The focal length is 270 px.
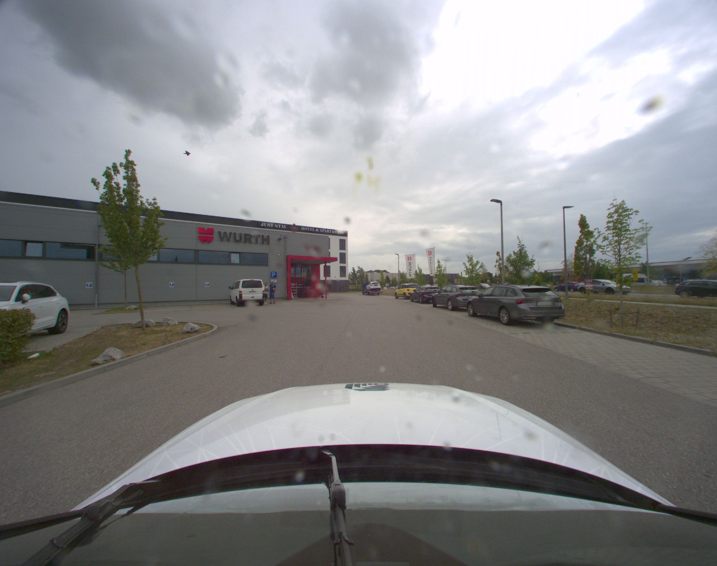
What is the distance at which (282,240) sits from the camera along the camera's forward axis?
26391mm

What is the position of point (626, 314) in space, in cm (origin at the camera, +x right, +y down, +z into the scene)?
(1427, 178, 1456)

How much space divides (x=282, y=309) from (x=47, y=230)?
1686cm

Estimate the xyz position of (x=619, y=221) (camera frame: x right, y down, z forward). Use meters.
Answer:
(11.75, -2.73, 12.30)

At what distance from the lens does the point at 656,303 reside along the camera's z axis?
14.4m

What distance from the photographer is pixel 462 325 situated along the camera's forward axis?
9.69 metres

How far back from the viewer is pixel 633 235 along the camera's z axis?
12.1m

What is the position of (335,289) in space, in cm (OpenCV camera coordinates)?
(-654, 193, 6232)

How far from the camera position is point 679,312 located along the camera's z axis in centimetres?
1241

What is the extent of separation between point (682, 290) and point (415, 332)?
27324mm

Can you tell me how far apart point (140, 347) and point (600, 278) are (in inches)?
2531

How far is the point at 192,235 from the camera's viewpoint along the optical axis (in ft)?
73.3

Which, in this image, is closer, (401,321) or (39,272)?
(401,321)

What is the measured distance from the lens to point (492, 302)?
35.1 ft

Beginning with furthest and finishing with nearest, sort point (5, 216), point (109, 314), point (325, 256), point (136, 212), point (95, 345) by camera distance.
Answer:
point (325, 256) > point (5, 216) > point (109, 314) > point (136, 212) > point (95, 345)

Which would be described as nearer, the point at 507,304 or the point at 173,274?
the point at 507,304

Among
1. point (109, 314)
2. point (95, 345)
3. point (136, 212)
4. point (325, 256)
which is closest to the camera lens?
point (95, 345)

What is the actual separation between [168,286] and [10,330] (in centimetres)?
1833

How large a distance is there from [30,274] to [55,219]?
383cm

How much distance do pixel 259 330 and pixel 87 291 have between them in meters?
18.7

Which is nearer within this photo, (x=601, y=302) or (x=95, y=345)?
(x=95, y=345)

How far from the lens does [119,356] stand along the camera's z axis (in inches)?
214

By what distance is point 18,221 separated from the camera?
17214 millimetres
